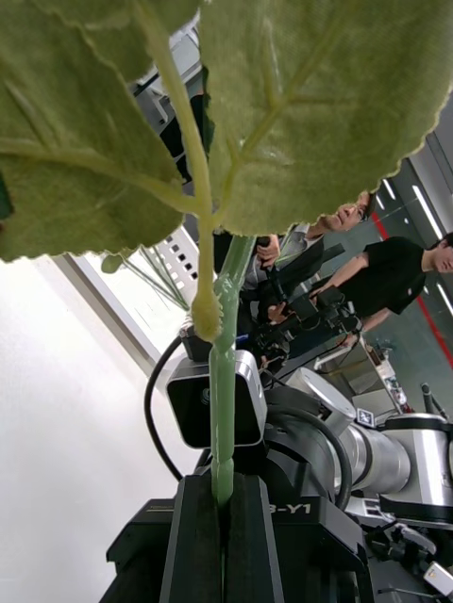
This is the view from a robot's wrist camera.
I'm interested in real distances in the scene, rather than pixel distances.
### Next, the distance between point (346,317) and point (18,498). Reply in plain English.
~38.7 in

### Next, the distance between point (73,410) and point (143,466). Reply in plain English.
~5.3 in

### Next, the distance between point (380,393) and point (63,353). Reply in plain English.
~189.3 in

### How far from the camera would you say point (18,498) is? Reply in plain English.
About 14.0 in.

### More than 83 in between the camera and point (380,393)?
Yes

